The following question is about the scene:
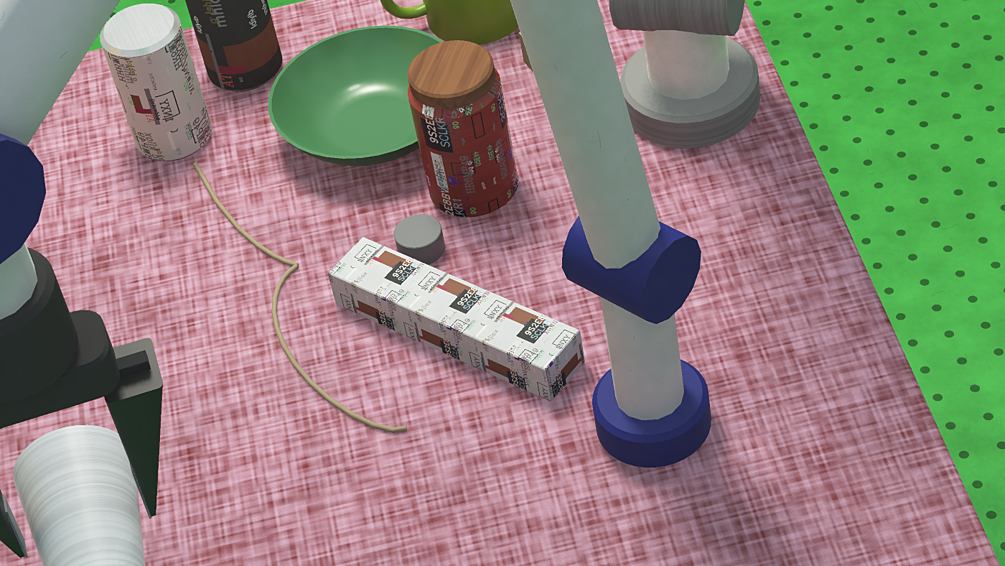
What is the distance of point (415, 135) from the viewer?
1856 millimetres

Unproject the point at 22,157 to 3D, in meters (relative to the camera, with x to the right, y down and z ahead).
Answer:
(-0.209, -0.054, 0.979)

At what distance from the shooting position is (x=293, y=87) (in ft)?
6.175

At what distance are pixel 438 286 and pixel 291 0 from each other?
5.736ft

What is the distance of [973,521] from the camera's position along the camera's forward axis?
59.64 inches

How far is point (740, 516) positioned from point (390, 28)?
0.576 metres

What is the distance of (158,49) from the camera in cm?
179.7

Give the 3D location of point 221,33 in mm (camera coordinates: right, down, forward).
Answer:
(-235, -208, 1881)

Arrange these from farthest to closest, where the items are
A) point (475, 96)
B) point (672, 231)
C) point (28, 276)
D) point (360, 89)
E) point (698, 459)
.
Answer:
1. point (360, 89)
2. point (475, 96)
3. point (698, 459)
4. point (672, 231)
5. point (28, 276)

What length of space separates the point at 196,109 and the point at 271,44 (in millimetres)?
100

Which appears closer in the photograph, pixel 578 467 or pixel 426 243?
pixel 578 467

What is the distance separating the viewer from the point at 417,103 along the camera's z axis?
67.54 inches

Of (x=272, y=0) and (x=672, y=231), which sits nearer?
(x=672, y=231)

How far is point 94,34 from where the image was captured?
999mm

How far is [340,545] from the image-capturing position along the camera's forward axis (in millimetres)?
1575

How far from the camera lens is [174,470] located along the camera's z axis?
1644mm

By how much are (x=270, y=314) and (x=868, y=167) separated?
4.546 feet
